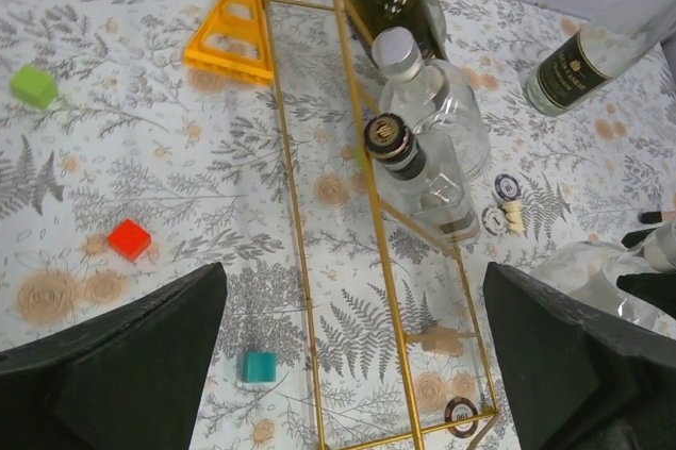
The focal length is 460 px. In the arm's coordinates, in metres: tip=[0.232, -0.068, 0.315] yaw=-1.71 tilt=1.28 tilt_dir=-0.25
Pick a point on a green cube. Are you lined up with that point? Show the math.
Green cube: pixel (35, 89)
Where the gripper would land if lowered straight down: (231, 355)
Error right in the image ≈ -0.200 m
Error up in the image ≈ 0.218 m
Image right, in the arm's axes = (cos(yaw), sin(yaw)) = (cos(-1.71), sin(-1.71)) = (-0.139, -0.990)
Image up, in the arm's axes = (-sin(yaw), cos(yaw)) = (0.990, -0.139)
Move = error right · image right + error up · image up = -0.200 · (-0.139, -0.990) + 0.218 · (0.990, -0.139) = (0.244, 0.168) m
Target = tip + move = (0.232, -0.068) + (0.244, 0.168) = (0.476, 0.100) m
Length of the move = √(0.244² + 0.168²) = 0.296 m
Lined up (within 0.02 m)? 0.296 ≥ 0.02, so no
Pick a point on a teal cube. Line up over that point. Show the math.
Teal cube: pixel (258, 360)
Where the gripper would land if lowered straight down: (231, 355)
Error right in the image ≈ 0.020 m
Error up in the image ≈ -0.004 m
Image right, in the arm's axes = (cos(yaw), sin(yaw)) = (cos(-1.71), sin(-1.71)) = (-0.139, -0.990)
Image up, in the arm's axes = (-sin(yaw), cos(yaw)) = (0.990, -0.139)
Move = error right · image right + error up · image up = 0.020 · (-0.139, -0.990) + (-0.004) · (0.990, -0.139) = (-0.007, -0.019) m
Target = tip + move = (0.232, -0.068) + (-0.007, -0.019) = (0.225, -0.087) m
Length of the move = √((-0.007)² + (-0.019)²) = 0.02025 m
Lined up before the move (within 0.02 m)? 0.02025 ≥ 0.02, so no
